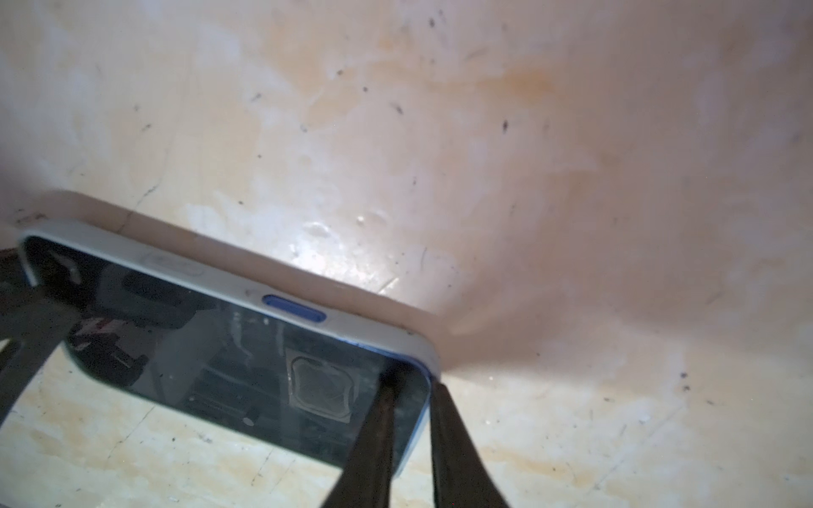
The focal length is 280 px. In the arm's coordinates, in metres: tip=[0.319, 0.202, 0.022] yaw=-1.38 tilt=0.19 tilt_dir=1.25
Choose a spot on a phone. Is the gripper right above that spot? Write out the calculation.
Phone: at (272, 365)
Where the gripper would land: (409, 403)
Error right in the picture ≈ -0.049 m
Error up in the picture ≈ 0.009 m
Picture right, in the arm's axes = (cos(yaw), sin(yaw)) = (cos(-1.38), sin(-1.38)) = (0.190, -0.982)
Picture up, in the arm's axes = (-sin(yaw), cos(yaw)) = (0.982, 0.190)
Move = error right × picture right + error up × picture up = -0.049 × (0.190, -0.982) + 0.009 × (0.982, 0.190) = (0.000, 0.050) m
Goal = tip + move = (0.319, 0.202) + (0.000, 0.050) = (0.319, 0.252) m
Length of the move = √(0.000² + 0.050²) = 0.050 m
Lined up (within 0.02 m)? 0.050 ≥ 0.02, so no
